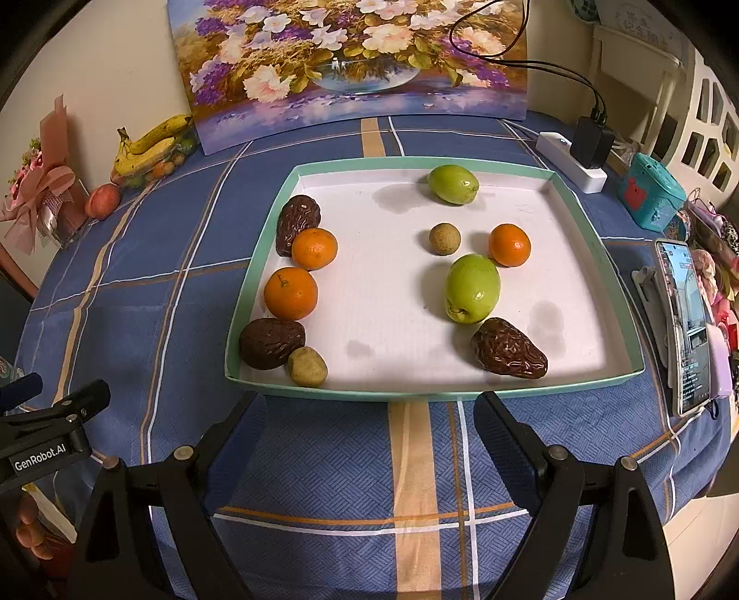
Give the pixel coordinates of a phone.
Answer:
(687, 323)

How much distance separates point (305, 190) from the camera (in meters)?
0.282

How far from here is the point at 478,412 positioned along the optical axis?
0.331 ft

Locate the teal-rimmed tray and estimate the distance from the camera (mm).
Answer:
(258, 296), 206 mm

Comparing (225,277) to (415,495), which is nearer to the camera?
(415,495)

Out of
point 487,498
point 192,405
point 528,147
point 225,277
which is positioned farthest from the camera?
point 528,147

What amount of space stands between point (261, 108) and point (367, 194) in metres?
0.295

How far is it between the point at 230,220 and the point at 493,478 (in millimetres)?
339

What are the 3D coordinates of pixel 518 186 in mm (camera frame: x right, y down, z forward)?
(168, -145, 259)

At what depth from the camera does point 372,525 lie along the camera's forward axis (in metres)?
0.132

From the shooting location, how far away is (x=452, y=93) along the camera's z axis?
34.0 centimetres

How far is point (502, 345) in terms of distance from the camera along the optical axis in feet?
0.504

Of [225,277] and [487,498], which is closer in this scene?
[487,498]

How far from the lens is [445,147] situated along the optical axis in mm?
307

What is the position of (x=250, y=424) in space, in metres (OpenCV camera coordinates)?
(-0.040, 0.037, 0.086)

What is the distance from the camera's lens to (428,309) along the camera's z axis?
199 mm

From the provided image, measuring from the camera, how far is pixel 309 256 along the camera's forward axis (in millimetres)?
206

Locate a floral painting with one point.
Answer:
[351,65]

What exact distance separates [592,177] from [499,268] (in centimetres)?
22.8

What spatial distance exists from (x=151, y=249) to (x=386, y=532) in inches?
15.38
